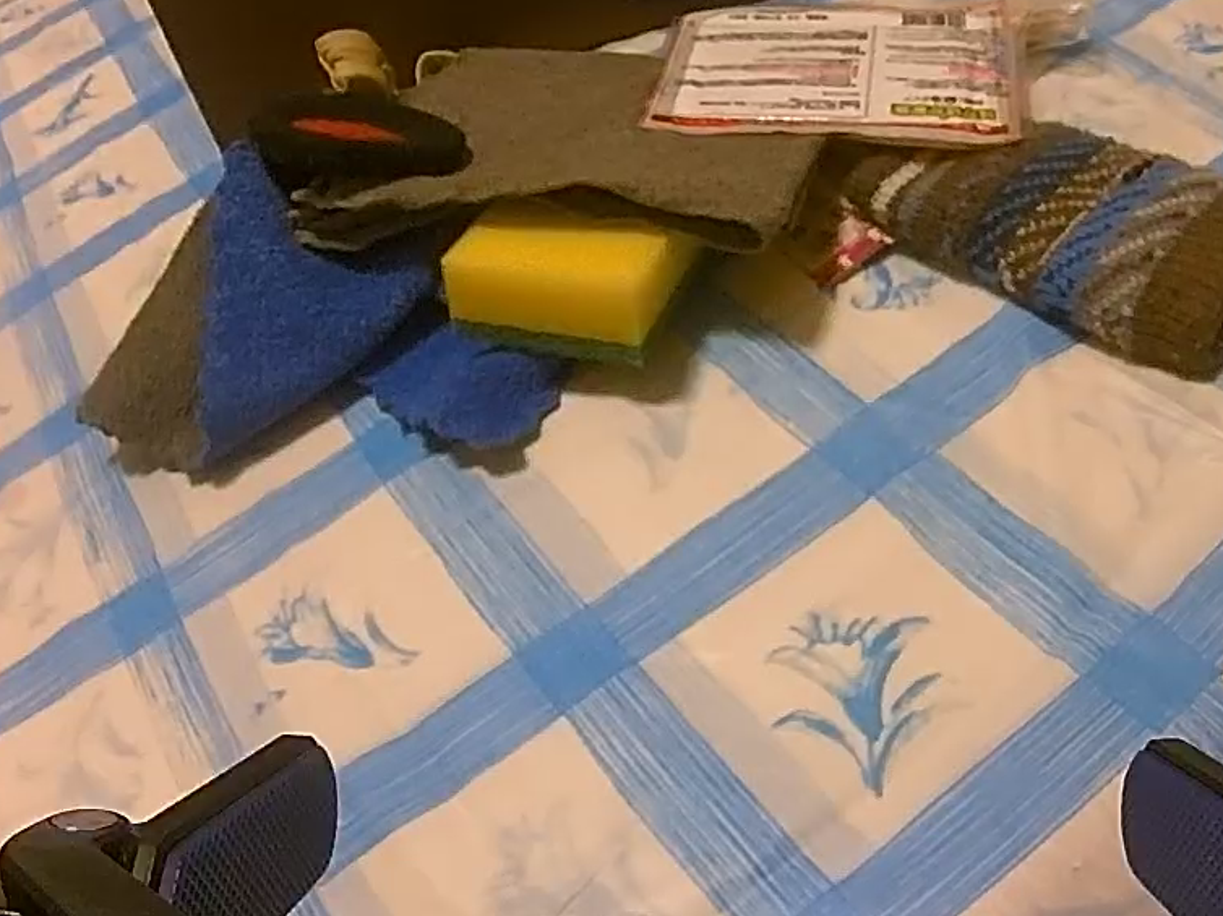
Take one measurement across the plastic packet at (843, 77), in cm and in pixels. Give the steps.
Actual span ≈ 14.5 cm
Opposite edges: (655, 88), (1026, 67)
Span in the image = sqrt((1026 - 655)^2 + (88 - 67)^2) = 372 px
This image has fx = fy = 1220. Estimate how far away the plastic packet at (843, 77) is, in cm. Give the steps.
Distance = focal length * actual span / span in the image = 1220 * 14.5 / 372 = 47.6 cm
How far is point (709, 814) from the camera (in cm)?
30.6
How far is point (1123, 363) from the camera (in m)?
0.381
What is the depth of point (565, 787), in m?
0.318
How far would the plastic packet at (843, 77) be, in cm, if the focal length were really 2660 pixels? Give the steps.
Distance = focal length * actual span / span in the image = 2660 * 14.5 / 372 = 103.7 cm
